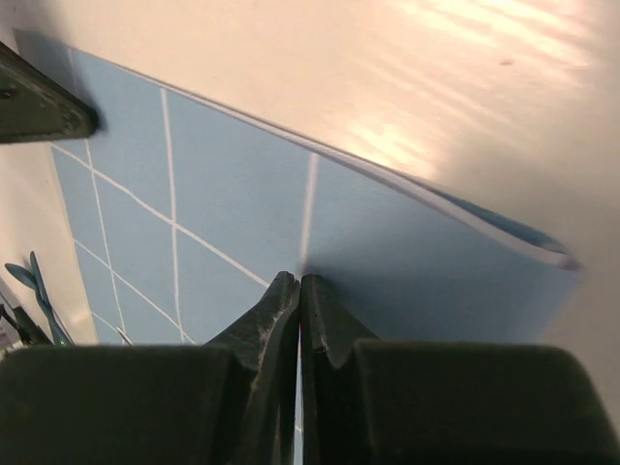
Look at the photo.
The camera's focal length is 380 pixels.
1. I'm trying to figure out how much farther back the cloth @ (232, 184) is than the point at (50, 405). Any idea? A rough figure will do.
approximately 5 in
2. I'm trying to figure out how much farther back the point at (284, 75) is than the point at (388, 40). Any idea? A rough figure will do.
approximately 1 in
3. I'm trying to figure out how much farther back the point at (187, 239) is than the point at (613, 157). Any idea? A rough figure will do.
approximately 5 in
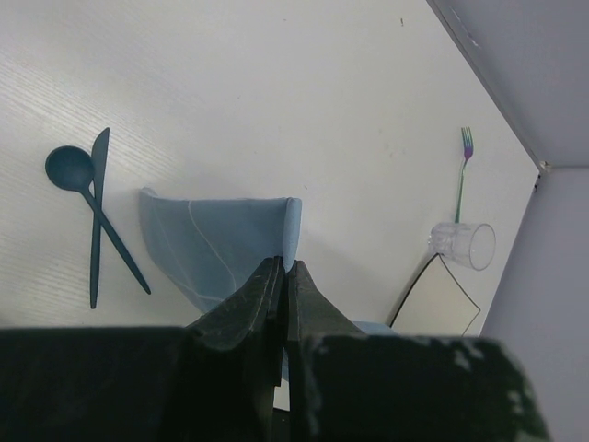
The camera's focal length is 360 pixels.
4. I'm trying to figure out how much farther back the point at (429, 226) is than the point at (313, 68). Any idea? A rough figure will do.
approximately 7 in
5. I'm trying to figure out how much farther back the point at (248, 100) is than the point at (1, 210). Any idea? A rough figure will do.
approximately 5 in
